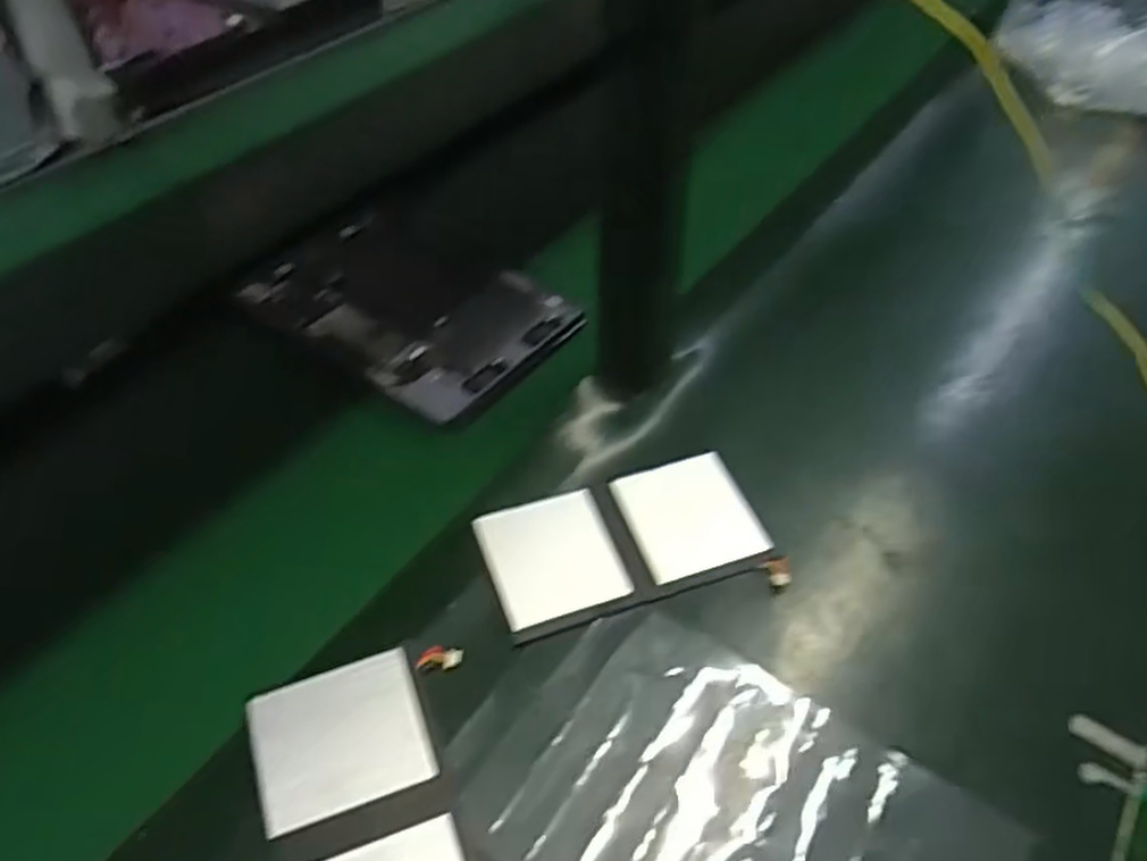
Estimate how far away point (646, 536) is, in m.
0.517
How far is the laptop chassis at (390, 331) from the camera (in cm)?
68.5
